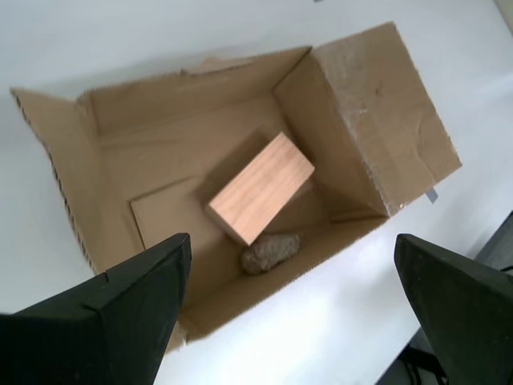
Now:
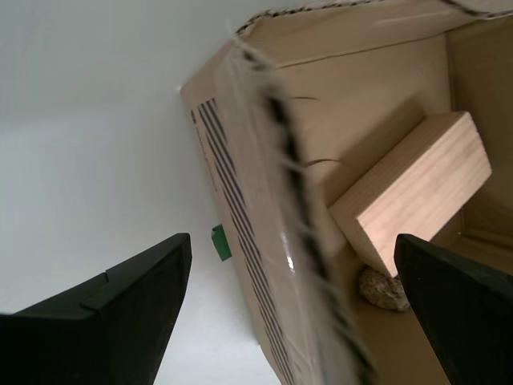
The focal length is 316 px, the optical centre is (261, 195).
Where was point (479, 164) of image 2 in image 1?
[302, 163]
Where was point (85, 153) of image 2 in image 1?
[26, 188]
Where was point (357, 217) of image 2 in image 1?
[209, 204]
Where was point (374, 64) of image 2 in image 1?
[221, 114]
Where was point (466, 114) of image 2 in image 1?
[281, 133]
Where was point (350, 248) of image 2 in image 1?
[228, 236]
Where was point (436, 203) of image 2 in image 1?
[272, 190]
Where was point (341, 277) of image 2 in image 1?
[226, 260]
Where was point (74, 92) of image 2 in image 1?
[19, 154]
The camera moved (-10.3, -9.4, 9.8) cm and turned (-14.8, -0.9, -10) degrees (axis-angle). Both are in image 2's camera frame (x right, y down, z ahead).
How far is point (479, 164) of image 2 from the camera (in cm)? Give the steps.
Same point in image 1: (302, 163)
Lens distortion: small
Corrected for the turn = (302, 163) rotated by (14.8, 0.9, 10) degrees = (322, 85)
Shift in x = 322 - 479 = -157 px
Pixels from centre = 322 - 261 = 61 px
Depth = (focal length * move right - pixels from centre * move ahead) / shift = (316 * (-10.3) - 61 * 9.8) / (-157) = (-3254.8 - 597.8) / (-157) = -3852.6 / (-157) = 24.5 cm
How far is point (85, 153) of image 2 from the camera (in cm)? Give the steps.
Same point in image 1: (26, 188)
Lens distortion: small
Corrected for the turn = (26, 188) rotated by (14.8, 0.9, 10) degrees = (33, 62)
Shift in y = 62 - 153 = -91 px
Pixels from centre = 62 - 195 = -133 px
Depth = (focal length * move down - pixels from centre * move ahead) / shift = (316 * (-9.4) - (-133) * 9.8) / (-91) = (-2970.4 - (-1303.4)) / (-91) = -1667 / (-91) = 18.3 cm
